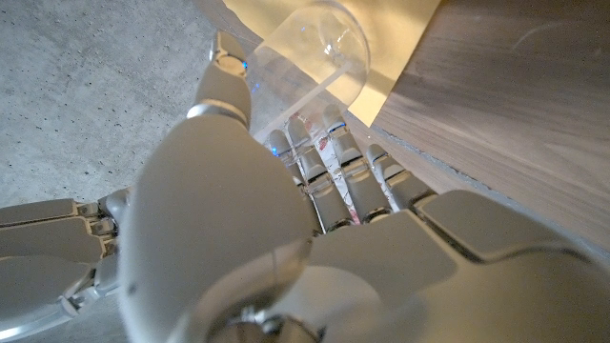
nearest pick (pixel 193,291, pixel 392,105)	pixel 193,291
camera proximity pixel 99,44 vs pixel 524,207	pixel 524,207
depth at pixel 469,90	4.9 inches
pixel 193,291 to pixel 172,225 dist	0.6 inches
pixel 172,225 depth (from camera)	2.0 inches
